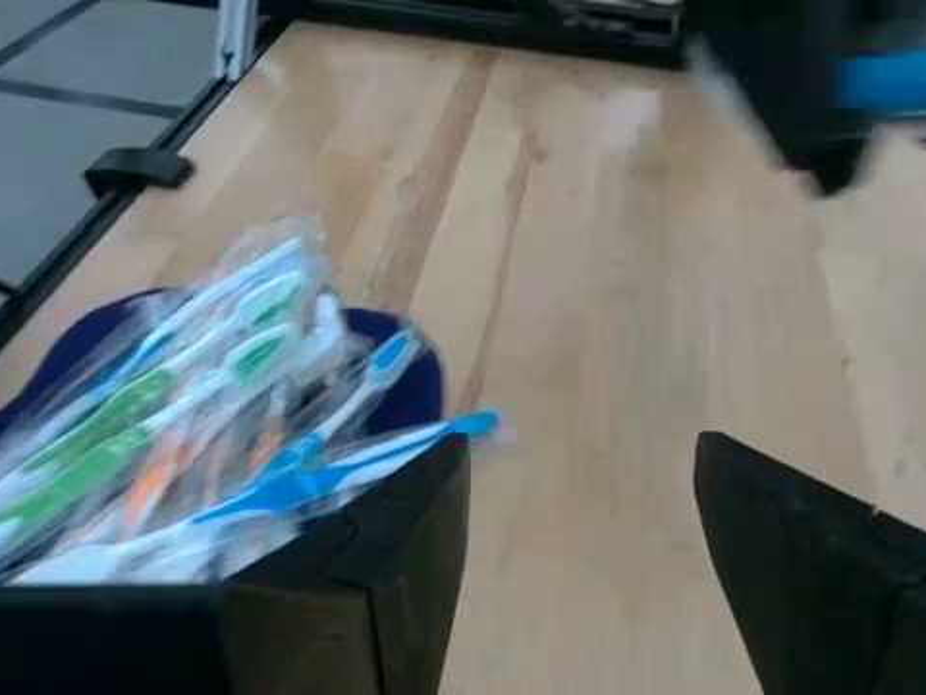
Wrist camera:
Please report the distance between the fingertips and the toothbrush at [0, 533]. No need to be exact.
Answer: 22 cm
